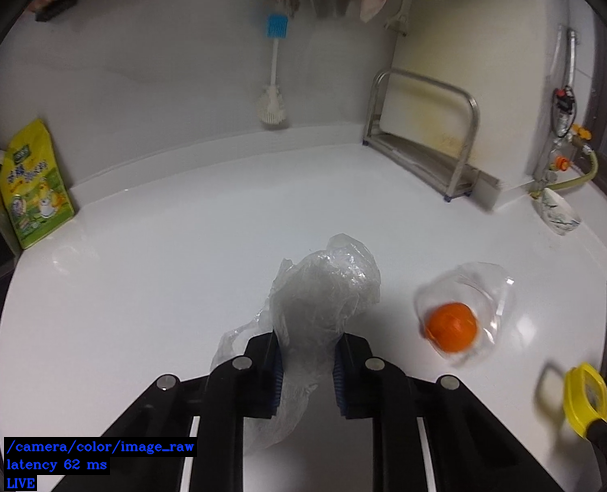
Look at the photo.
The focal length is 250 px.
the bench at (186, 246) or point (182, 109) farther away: point (182, 109)
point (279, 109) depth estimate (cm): 34.6
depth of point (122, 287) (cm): 18.6
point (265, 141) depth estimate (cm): 37.7
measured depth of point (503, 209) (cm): 34.1
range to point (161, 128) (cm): 28.8
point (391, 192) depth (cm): 33.1
